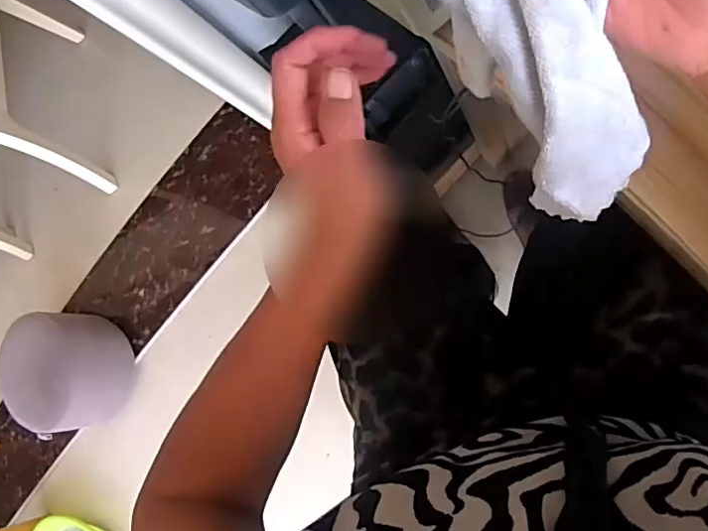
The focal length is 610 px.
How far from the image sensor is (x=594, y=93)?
0.738ft

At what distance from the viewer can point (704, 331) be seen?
19.57 inches

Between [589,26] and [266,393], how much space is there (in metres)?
0.289

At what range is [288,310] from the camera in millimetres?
372

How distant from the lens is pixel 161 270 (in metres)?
1.381

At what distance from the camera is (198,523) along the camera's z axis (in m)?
0.390

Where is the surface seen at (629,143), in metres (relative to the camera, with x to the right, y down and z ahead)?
(0.126, -0.056, 0.258)

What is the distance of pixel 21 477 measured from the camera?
4.905ft

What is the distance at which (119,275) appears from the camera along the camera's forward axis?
1.405 m

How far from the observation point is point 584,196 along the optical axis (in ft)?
0.930

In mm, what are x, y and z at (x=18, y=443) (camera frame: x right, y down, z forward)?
(-961, 510, 1511)

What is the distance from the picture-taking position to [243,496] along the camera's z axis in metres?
0.398

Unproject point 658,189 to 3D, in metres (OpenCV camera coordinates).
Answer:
(0.193, -0.047, 0.353)

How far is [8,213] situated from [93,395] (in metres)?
0.706
